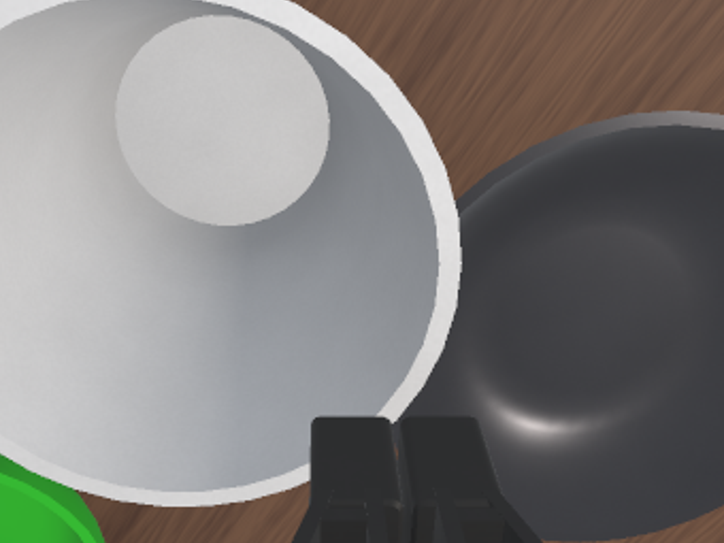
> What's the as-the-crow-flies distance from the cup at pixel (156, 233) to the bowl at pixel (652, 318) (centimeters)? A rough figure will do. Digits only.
13
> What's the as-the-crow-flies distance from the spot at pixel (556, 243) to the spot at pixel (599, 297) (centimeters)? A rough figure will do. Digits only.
2
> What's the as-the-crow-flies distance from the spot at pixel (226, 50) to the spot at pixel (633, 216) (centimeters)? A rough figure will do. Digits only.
11
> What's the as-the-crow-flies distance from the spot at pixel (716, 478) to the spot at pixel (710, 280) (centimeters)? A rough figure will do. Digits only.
5
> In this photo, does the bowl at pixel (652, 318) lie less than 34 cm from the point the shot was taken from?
Yes
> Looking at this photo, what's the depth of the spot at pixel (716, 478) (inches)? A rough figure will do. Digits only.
8
